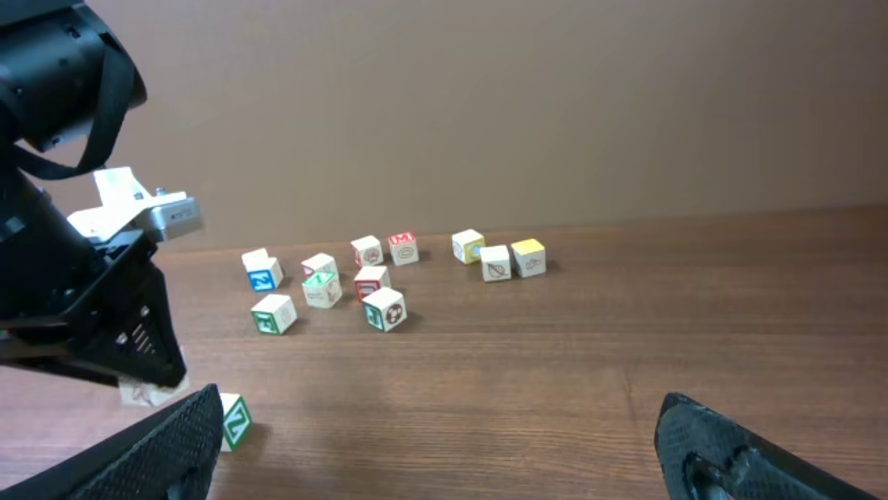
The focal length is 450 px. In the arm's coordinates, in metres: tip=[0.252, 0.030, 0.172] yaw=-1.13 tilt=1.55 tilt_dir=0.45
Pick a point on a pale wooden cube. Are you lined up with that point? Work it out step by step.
Pale wooden cube: at (383, 303)
Spot straight below the gripper: below the picture
Gap right in the picture ≈ -0.079 m
Gap up in the picture ≈ 0.305 m
Picture right, in the arm's axes = (cos(yaw), sin(yaw)) = (cos(-1.13), sin(-1.13)) = (0.427, -0.904)
Picture up, in the arm's axes = (-sin(yaw), cos(yaw)) = (0.904, 0.427)
Move = gap right * picture right + gap up * picture up = -0.079 * (0.427, -0.904) + 0.305 * (0.904, 0.427) = (0.242, 0.202) m
New position = tip + move = (0.252, 0.030) + (0.242, 0.202) = (0.494, 0.232) m
Length of the move = sqrt(0.242^2 + 0.202^2) = 0.315 m
Lined up (within 0.02 m)? 0.315 >= 0.02, so no
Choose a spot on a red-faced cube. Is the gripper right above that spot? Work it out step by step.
Red-faced cube: at (371, 278)
Spot straight below the gripper: below the picture
Gap right in the picture ≈ -0.099 m
Gap up in the picture ≈ 0.355 m
Picture right, in the arm's axes = (cos(yaw), sin(yaw)) = (cos(-1.13), sin(-1.13)) = (0.427, -0.904)
Picture up, in the arm's axes = (-sin(yaw), cos(yaw)) = (0.904, 0.427)
Move = gap right * picture right + gap up * picture up = -0.099 * (0.427, -0.904) + 0.355 * (0.904, 0.427) = (0.279, 0.241) m
New position = tip + move = (0.252, 0.030) + (0.279, 0.241) = (0.531, 0.271) m
Length of the move = sqrt(0.279^2 + 0.241^2) = 0.369 m
Lined up (within 0.02 m)? 0.369 >= 0.02, so no
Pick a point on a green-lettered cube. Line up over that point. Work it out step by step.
Green-lettered cube: at (239, 418)
Spot straight below the gripper: below the picture
Gap right in the picture ≈ -0.176 m
Gap up in the picture ≈ 0.177 m
Picture right, in the arm's axes = (cos(yaw), sin(yaw)) = (cos(-1.13), sin(-1.13)) = (0.427, -0.904)
Picture up, in the arm's axes = (-sin(yaw), cos(yaw)) = (0.904, 0.427)
Move = gap right * picture right + gap up * picture up = -0.176 * (0.427, -0.904) + 0.177 * (0.904, 0.427) = (0.085, 0.235) m
New position = tip + move = (0.252, 0.030) + (0.085, 0.235) = (0.337, 0.265) m
Length of the move = sqrt(0.085^2 + 0.235^2) = 0.250 m
Lined up to begin with (within 0.02 m)? 0.250 >= 0.02, so no
